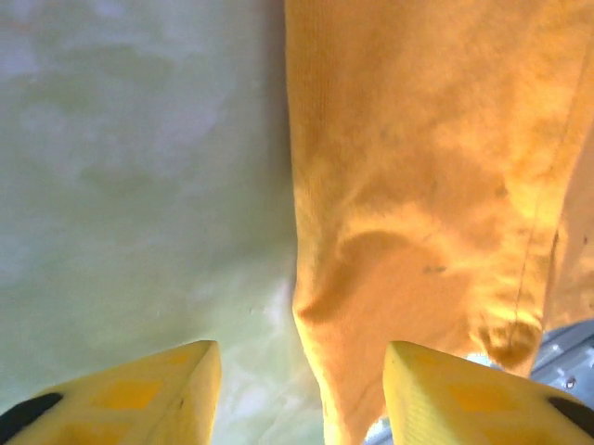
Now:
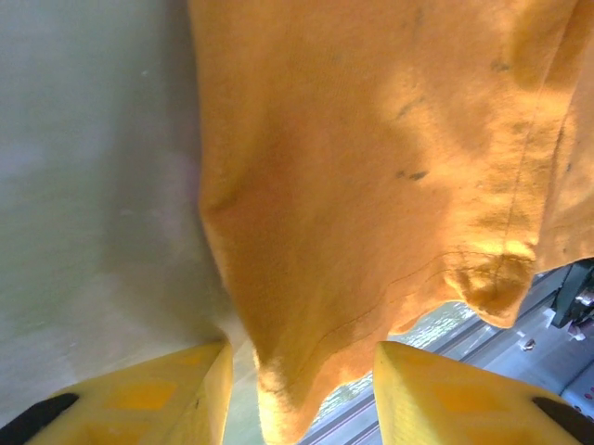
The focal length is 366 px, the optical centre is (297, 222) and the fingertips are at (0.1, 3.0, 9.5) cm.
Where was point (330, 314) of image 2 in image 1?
[377, 368]
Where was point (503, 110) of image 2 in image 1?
[509, 219]
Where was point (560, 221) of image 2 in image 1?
[584, 280]
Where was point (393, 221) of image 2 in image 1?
[424, 299]
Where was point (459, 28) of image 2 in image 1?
[466, 181]
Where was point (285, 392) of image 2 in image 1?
[343, 423]
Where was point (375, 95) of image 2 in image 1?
[405, 233]
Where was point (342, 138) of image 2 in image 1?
[382, 257]
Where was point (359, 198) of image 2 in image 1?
[397, 289]
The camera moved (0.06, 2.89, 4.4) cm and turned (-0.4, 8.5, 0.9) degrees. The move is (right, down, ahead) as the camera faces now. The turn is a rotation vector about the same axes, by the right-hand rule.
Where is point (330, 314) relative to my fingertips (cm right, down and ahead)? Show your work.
Same point in image 1: (377, 368)
Lens distortion: small
Without the rotation = (377, 368) rotated by (0.4, -8.5, -0.9) degrees = (324, 361)
Parallax in y = 361 - 314 = 47 px
Pixels from centre = 361 - 222 = 139 px
Depth = (focal length * move down - pixels from centre * move ahead) / parallax = (366 * 2.89 - 139 * 4.4) / 47 = (1057.74 - 611.6) / 47 = 446.14 / 47 = 9.5 cm
Right of the camera = (x - centre x) * depth / focal length = (330 - 297) * 9.5 / 366 = 0.9 cm
Down from the camera = (y - centre y) * depth / focal length = (314 - 222) * 9.5 / 366 = 2.4 cm
Offset = (right, down, depth) - fingertips = (0.9, 2.4, 9.5) - (0.1, 3.0, 9.5) = (0.8, -0.6, 0.0) cm
Between the fingers? yes
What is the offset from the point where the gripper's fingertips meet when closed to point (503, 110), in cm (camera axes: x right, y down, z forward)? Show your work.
Same point in image 1: (509, 219)
Lens distortion: small
Without the rotation = (509, 219) rotated by (0.4, -8.5, -0.9) degrees = (442, 214)
Parallax in y = 214 - 110 = 104 px
Pixels from centre = 214 - 222 = -8 px
Depth = (focal length * move down - pixels from centre * move ahead) / parallax = (366 * 2.89 - (-8) * 4.4) / 104 = (1057.74 - (-35.2)) / 104 = 1092.94 / 104 = 10.5 cm
Right of the camera = (x - centre x) * depth / focal length = (503 - 297) * 10.5 / 366 = 5.9 cm
Down from the camera = (y - centre y) * depth / focal length = (110 - 222) * 10.5 / 366 = -3.2 cm
Offset = (right, down, depth) - fingertips = (5.9, -3.2, 10.5) - (0.1, 3.0, 9.5) = (5.8, -6.2, 1.0) cm
Between the fingers? no
